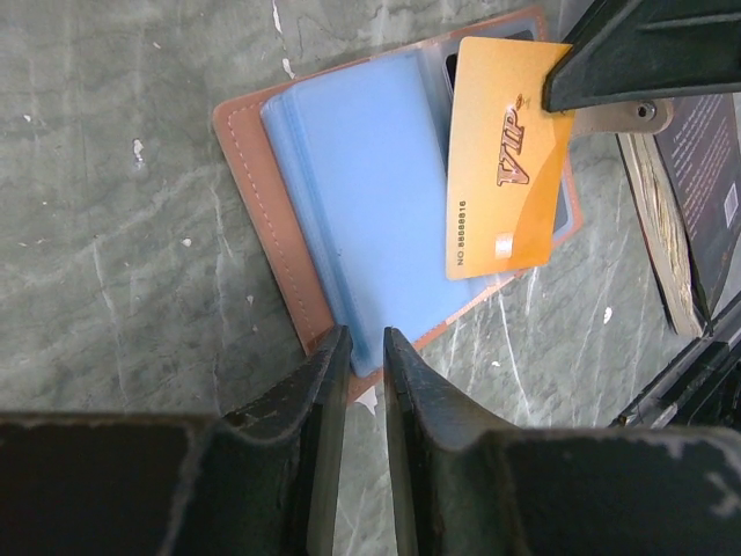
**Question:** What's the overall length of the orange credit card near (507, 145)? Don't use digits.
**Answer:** Eight centimetres.

